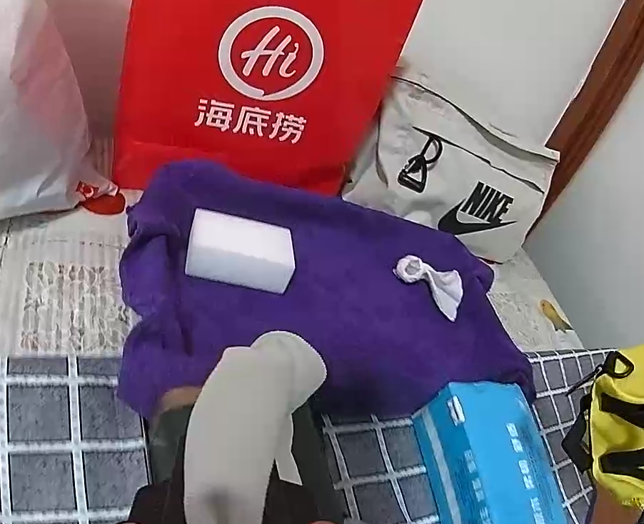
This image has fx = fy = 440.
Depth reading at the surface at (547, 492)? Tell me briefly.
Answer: About 0.262 meters.
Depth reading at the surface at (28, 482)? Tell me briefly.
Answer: About 0.171 meters.
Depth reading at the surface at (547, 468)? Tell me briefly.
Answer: About 0.280 meters.
